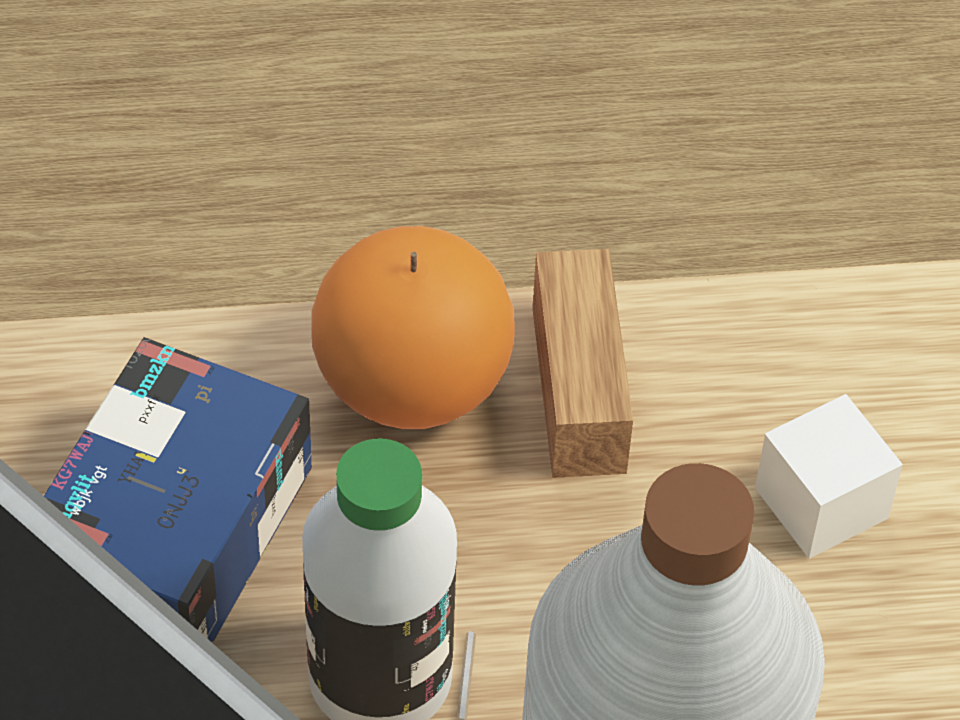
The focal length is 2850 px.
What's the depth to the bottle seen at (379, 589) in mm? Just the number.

1008

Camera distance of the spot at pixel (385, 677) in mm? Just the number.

1052

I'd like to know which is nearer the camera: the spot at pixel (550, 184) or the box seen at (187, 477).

box seen at (187, 477)

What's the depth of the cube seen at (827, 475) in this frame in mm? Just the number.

1118

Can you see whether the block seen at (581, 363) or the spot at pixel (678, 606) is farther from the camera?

block seen at (581, 363)

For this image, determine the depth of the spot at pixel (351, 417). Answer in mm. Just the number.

1176

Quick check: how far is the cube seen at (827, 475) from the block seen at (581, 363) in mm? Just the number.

109

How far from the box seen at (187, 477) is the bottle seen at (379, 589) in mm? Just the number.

122

